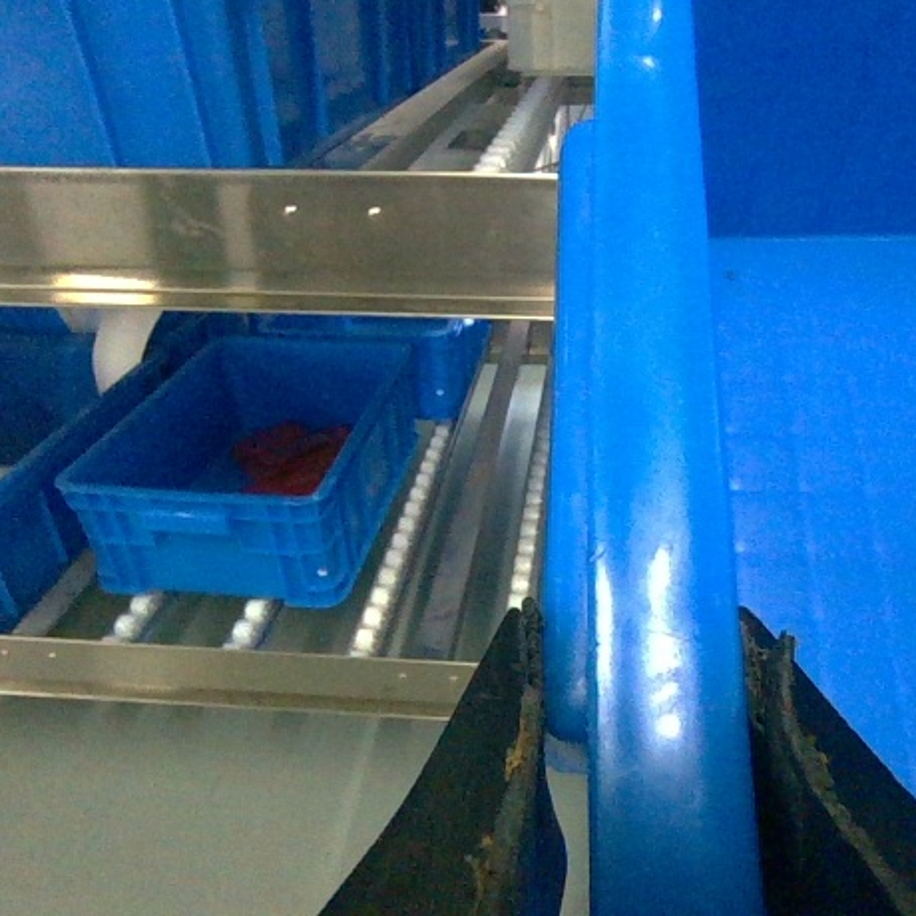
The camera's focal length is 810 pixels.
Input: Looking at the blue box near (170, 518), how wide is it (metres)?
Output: approx. 0.387 m
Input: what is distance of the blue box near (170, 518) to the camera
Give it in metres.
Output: approx. 0.896 m
